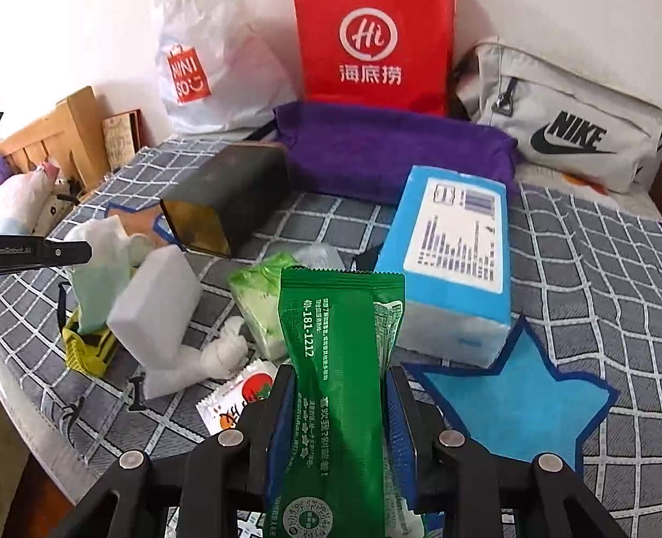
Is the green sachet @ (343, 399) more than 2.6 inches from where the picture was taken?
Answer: yes
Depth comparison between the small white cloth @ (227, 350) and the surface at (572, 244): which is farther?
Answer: surface at (572, 244)
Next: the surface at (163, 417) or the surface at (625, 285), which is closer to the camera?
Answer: surface at (163, 417)
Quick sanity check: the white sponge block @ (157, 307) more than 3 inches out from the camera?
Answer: yes
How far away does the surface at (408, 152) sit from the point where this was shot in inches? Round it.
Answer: 16
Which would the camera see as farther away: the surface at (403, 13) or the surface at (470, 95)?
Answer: surface at (470, 95)
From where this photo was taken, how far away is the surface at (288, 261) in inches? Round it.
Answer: 10
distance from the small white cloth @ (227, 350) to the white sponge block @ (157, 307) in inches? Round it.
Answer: 2
